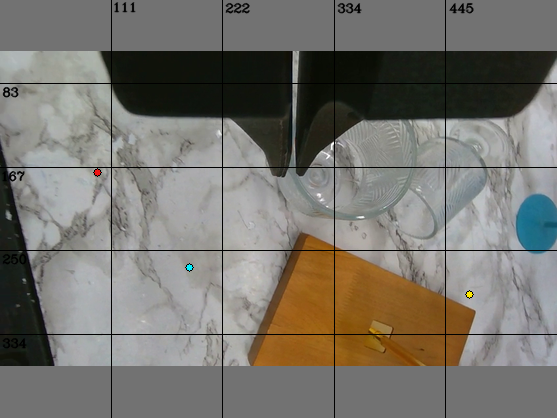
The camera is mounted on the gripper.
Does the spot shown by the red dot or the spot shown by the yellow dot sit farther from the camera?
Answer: The spot shown by the yellow dot
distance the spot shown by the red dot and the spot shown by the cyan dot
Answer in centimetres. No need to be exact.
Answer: Around 10 centimetres
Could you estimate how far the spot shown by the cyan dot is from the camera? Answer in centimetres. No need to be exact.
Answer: Around 23 centimetres
